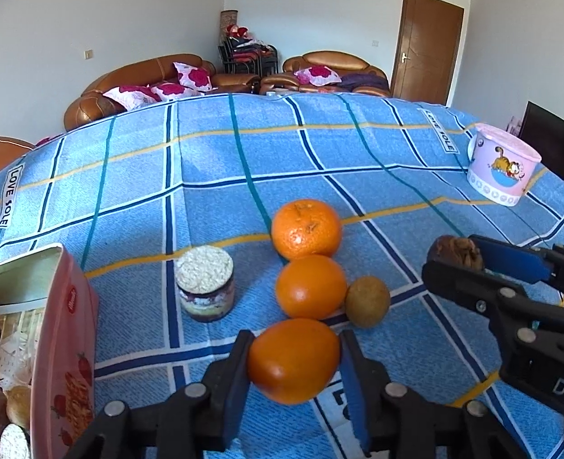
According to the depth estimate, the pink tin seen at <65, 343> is 9.5 cm from the camera.
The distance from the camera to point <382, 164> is 30.5 cm.
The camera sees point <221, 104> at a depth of 31.5 cm.
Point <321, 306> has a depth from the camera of 13.6 cm.
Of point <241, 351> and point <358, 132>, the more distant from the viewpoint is point <358, 132>.
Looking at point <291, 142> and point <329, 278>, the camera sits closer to point <329, 278>.
